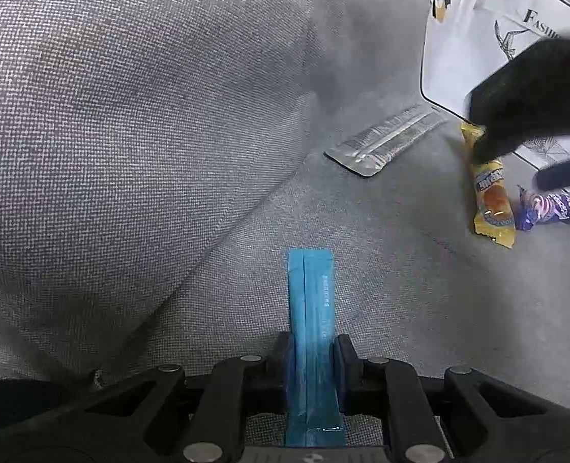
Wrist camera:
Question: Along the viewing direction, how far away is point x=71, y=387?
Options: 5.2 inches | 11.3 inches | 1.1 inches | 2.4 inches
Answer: 5.2 inches

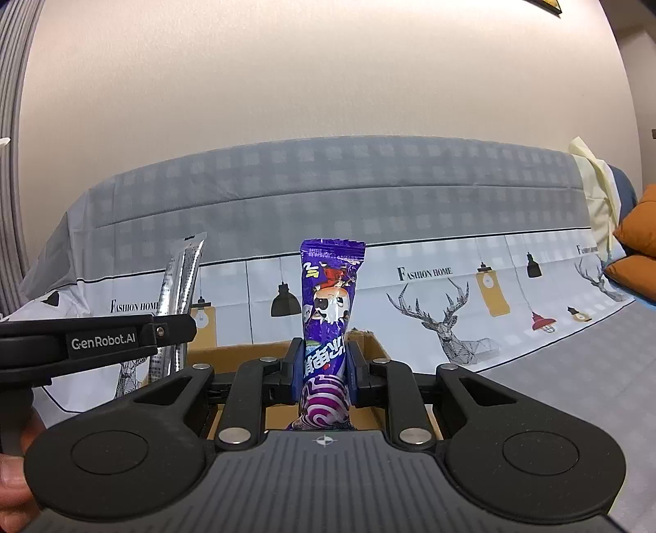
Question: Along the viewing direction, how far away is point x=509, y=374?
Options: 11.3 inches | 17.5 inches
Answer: 17.5 inches

